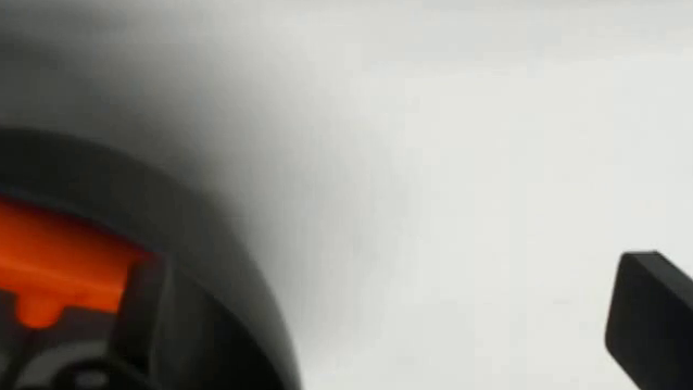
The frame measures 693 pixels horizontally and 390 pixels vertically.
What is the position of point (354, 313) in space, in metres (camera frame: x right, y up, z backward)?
(0.003, -0.045, -0.298)

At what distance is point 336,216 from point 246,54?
6.4 centimetres

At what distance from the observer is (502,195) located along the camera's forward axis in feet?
0.881

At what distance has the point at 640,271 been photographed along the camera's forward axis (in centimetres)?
15.6

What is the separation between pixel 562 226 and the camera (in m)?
0.273

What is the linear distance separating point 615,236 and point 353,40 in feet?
0.360

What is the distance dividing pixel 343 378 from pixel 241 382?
78 mm

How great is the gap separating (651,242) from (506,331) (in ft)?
0.196

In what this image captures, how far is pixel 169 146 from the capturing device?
0.871 ft

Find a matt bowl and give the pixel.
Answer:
(197,240)

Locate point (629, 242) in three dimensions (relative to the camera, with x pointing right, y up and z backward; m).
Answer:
(0.094, -0.016, -0.274)

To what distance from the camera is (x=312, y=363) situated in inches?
12.33

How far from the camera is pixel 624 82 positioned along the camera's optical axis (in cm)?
24.5

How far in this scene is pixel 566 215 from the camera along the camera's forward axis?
271 mm

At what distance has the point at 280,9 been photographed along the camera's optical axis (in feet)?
0.791
